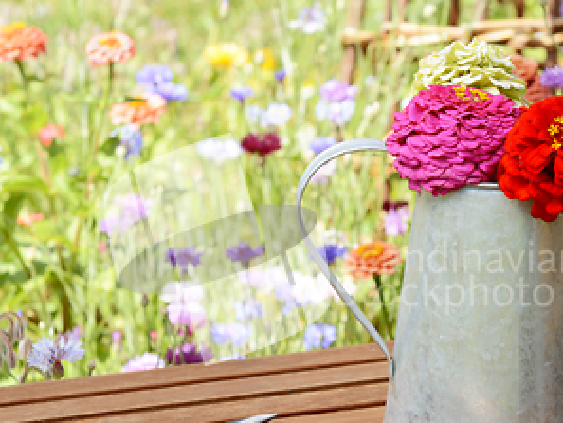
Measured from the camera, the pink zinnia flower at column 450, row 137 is 87 cm away.
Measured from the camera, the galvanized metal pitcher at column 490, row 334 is 88 cm away.
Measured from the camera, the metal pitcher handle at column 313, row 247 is 88 cm away.
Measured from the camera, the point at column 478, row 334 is 89 cm away.
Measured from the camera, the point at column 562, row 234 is 88 cm away.
